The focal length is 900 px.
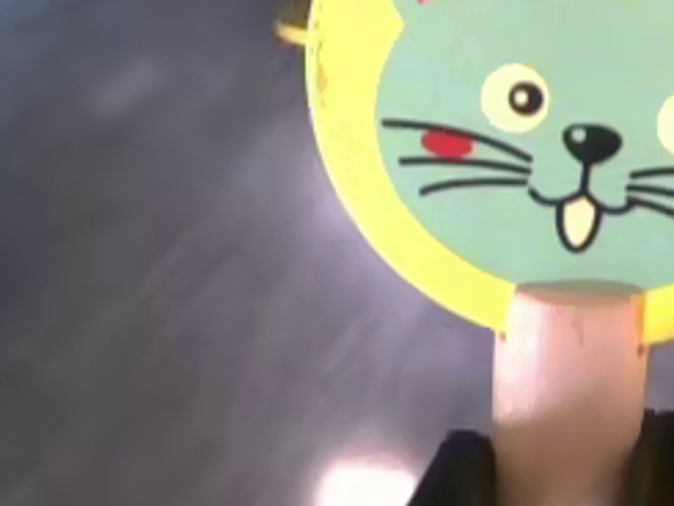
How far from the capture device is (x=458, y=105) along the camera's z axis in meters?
0.082

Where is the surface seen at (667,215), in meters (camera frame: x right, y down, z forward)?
(0.031, -0.003, 0.080)

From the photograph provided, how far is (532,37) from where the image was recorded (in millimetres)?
77

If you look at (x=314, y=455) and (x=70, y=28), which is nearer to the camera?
(x=70, y=28)

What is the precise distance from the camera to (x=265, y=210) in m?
0.161

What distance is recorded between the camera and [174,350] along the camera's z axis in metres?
0.179

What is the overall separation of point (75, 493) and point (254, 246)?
0.072 metres

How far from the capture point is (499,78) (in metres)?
0.079

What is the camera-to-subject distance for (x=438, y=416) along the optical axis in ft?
0.571

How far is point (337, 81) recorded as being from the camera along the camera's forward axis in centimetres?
8.6

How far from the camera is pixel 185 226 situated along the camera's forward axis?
16.6 cm

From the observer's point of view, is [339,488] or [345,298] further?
[339,488]

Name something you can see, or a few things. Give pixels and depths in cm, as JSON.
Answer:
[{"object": "yellow mouse-face toy", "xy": [592, 53], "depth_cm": 7.7}]

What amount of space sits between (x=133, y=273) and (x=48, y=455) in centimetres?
4.9

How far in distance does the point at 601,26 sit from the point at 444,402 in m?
0.108

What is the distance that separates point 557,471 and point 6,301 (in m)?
0.127

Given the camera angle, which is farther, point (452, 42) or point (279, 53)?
point (279, 53)

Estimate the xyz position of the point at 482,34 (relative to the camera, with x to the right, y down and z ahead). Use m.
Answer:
(0.013, -0.020, 0.079)
